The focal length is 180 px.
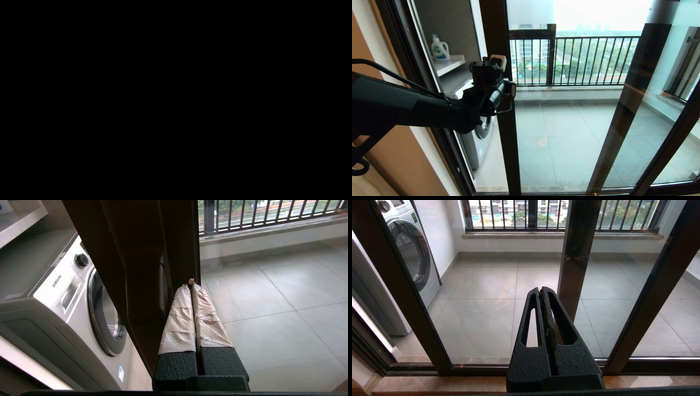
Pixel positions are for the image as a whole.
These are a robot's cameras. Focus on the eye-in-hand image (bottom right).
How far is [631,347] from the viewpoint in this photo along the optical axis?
705 mm
